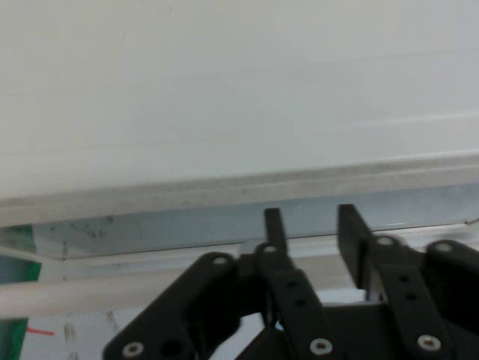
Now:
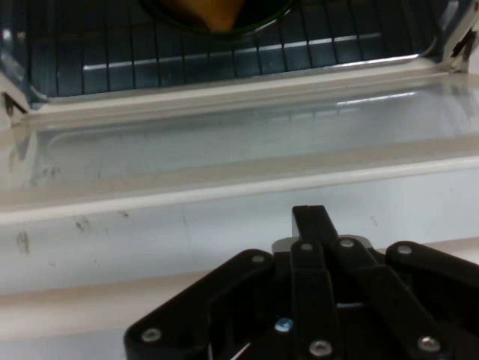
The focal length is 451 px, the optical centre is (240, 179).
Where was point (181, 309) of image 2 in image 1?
on the gripper
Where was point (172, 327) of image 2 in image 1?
on the gripper
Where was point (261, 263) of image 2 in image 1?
on the gripper
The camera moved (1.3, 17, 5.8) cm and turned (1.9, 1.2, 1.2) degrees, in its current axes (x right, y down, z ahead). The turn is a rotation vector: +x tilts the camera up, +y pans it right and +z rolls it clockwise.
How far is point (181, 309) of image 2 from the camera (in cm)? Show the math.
Same point in image 1: it moves with the camera, so can't triangulate
Depth by eye ≈ 11.8 cm
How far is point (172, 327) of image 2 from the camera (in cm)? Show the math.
Same point in image 1: it moves with the camera, so can't triangulate
Depth by eye ≈ 11.1 cm
